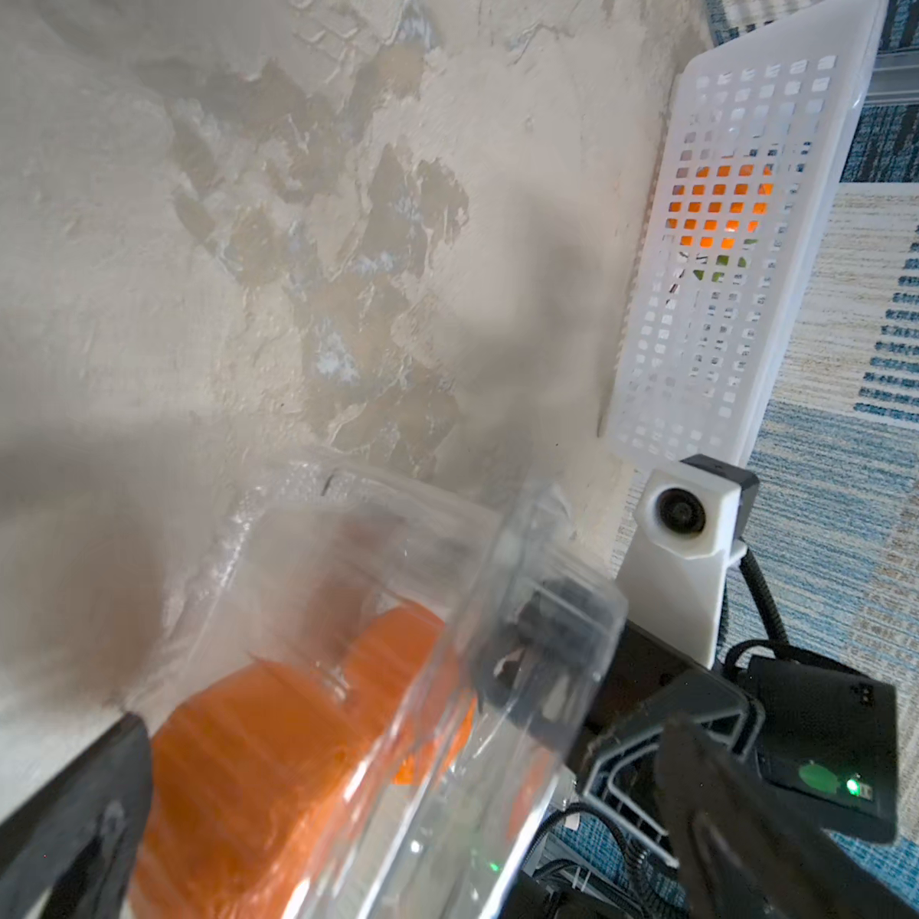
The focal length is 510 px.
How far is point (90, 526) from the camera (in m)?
0.122
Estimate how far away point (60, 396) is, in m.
0.110
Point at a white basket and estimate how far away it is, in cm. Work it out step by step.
Position in the image: (766, 100)
Edge pixels: (653, 201), (816, 250)
Size in the image = √((816 − 653)² + (250 − 201)²) = 170 px
Real size ≈ 11.3 cm
Depth = focal length × real size ÷ size in the image = 510 × 11.3 ÷ 170 = 33.9 cm
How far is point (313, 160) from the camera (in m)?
0.145
